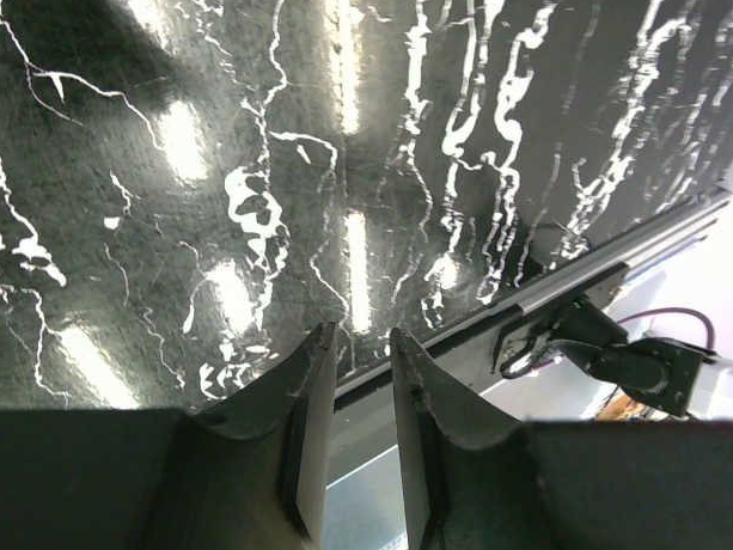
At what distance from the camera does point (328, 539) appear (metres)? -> 0.568 m.
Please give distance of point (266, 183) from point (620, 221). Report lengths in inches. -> 15.5 in.
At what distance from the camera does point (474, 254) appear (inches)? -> 14.3 in.
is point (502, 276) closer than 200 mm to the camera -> No.
